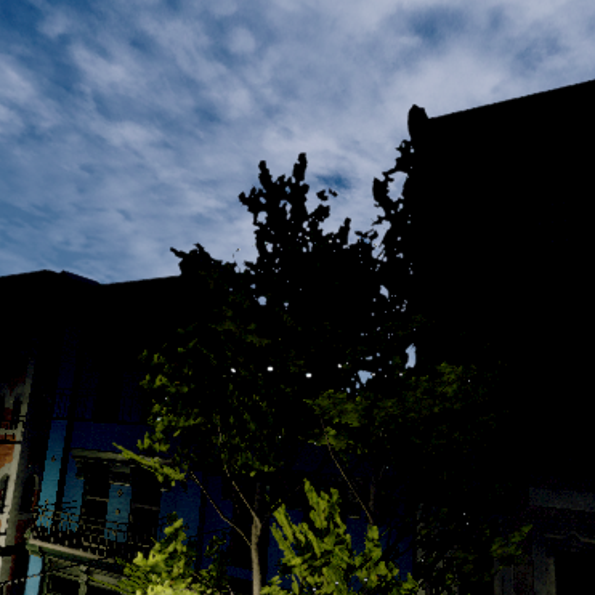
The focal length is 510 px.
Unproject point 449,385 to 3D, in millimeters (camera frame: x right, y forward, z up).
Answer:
(1805, 6158, -1049)

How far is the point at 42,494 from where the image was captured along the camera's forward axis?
14340 millimetres

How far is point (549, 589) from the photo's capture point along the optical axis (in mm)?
8833

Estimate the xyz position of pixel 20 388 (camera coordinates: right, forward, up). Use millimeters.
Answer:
(-9065, 16421, -2966)

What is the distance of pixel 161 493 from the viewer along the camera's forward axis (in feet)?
42.4

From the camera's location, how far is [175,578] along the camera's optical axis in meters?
5.86

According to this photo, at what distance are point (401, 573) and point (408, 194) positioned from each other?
23.1 ft

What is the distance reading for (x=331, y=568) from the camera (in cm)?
586

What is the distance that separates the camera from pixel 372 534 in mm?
5994

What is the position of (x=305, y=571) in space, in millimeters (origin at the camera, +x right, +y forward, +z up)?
(83, 5949, -3200)

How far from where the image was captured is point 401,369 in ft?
22.8

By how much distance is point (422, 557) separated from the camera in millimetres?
8835

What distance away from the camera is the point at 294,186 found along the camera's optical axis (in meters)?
7.78
